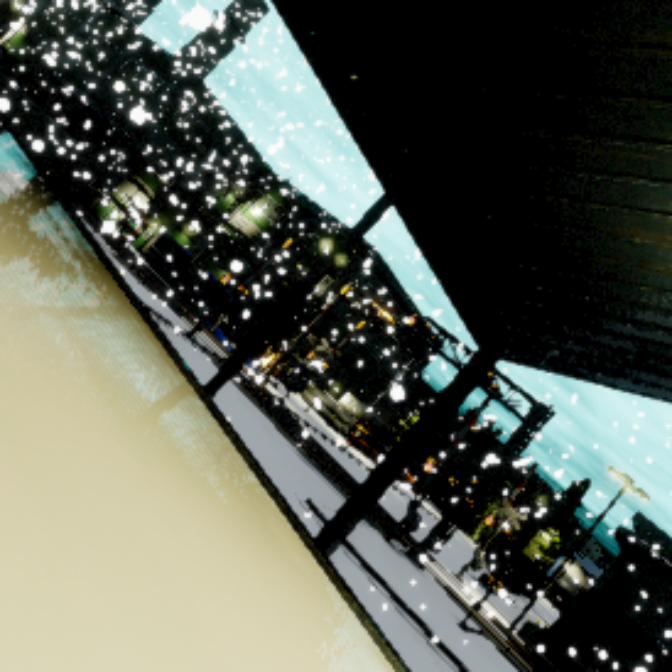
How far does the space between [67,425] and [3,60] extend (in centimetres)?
8000

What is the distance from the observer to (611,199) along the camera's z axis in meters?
6.14

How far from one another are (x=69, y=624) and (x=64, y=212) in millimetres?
2718

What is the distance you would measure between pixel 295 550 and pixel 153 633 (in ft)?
3.63

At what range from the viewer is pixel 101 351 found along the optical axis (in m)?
2.30

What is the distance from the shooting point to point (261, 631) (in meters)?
1.69

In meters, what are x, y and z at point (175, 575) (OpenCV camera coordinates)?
(-0.29, 0.44, 1.55)

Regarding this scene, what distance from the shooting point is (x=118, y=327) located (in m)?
2.71

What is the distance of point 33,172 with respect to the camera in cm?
364

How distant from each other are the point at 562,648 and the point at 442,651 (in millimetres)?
15558

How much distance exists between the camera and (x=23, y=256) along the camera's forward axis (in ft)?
7.85

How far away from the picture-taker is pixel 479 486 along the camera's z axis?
34.2 metres

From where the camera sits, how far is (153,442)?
6.74ft

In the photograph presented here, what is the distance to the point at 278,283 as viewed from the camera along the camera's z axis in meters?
73.5

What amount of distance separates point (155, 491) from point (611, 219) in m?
5.54

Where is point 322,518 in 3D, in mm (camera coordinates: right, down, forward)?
(-326, 5858, 26611)

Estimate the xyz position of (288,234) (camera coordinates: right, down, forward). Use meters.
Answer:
(-4.47, -10.42, 77.57)
